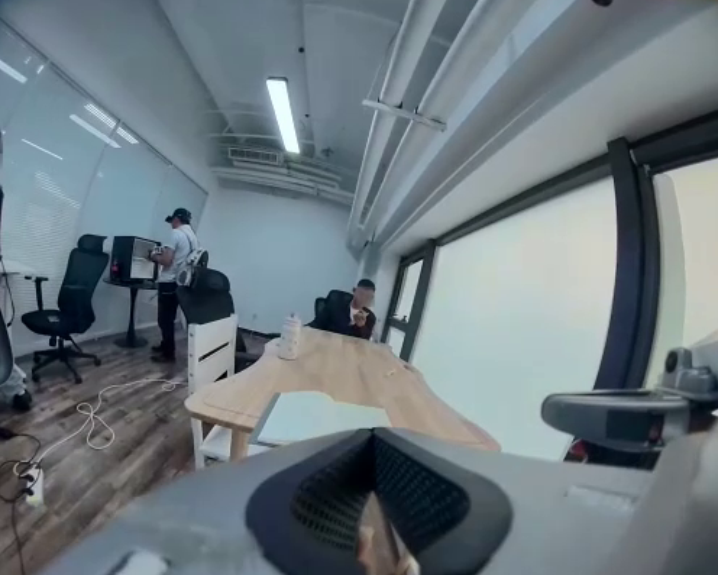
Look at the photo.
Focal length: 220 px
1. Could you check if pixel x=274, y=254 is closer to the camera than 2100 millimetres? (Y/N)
N
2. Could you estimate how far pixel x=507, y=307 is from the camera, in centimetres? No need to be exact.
97 centimetres
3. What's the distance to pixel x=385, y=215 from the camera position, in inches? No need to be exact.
104 inches
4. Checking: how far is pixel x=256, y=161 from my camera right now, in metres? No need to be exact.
3.19 metres
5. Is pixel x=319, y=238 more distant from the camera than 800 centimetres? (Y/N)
N
